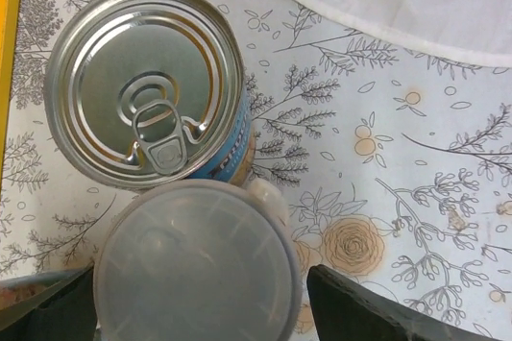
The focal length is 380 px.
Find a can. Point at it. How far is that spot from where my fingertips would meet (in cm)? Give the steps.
Where the fingertips would meet: pixel (206, 274), depth ≈ 14.9 cm
Can: pixel (148, 105), depth ≈ 15.5 cm
Forward = object depth − fingertip depth = 15.5 − 14.9 = 0.6 cm
Right of the fingertips ≈ -2.4 cm
Down from the fingertips ≈ -6.9 cm
Distance = √(forward² + right² + down²) = √(0.6² + (-2.4)² + (-6.9)²) = 7.3 cm
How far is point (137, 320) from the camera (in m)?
0.114
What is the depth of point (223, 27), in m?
0.147
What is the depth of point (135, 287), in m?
0.114
